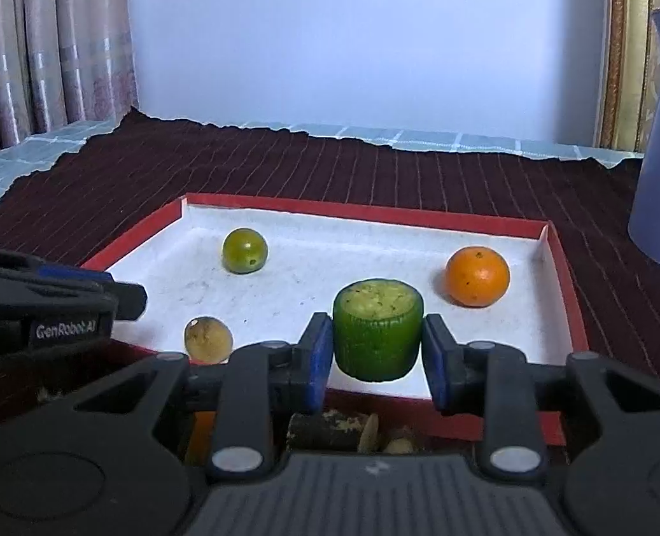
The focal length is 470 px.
The surface at (125, 437): more than 13 centimeters from the lens or not? Return JSON. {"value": false}
Which one is less deep in the scene, the surface at (380, 373) or the surface at (443, 478)? Return JSON. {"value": "surface at (443, 478)"}
Find the depth of the surface at (476, 222). Measure in cm. Return JSON. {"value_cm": 35.0}
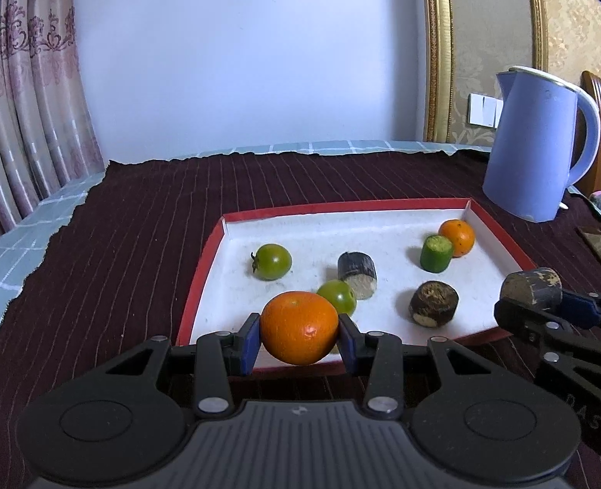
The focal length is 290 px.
The surface at (241, 315): more than 37 centimeters from the lens or not? Return JSON. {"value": false}
Which one is less deep in the scene, the surface at (165, 190) or the surface at (155, 364)? Return JSON. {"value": "surface at (155, 364)"}
Find the depth of the surface at (140, 242). Measure in cm. Return JSON. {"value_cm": 34.9}
